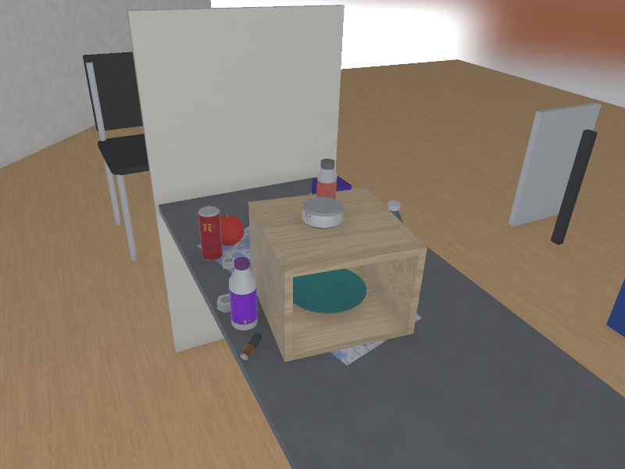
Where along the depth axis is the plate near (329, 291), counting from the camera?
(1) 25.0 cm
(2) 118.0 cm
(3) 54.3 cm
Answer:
2
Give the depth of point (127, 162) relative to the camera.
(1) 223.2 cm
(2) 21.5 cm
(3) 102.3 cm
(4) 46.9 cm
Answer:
1
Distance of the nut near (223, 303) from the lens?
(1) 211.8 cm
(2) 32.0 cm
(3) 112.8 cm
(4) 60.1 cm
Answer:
3
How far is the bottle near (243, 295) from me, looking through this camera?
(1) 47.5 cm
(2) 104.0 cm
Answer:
2
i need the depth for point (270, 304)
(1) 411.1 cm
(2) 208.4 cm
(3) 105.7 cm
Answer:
3
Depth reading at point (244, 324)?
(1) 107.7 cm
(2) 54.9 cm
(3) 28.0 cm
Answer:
1
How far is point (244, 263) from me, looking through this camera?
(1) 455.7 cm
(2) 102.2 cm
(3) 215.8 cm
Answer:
2
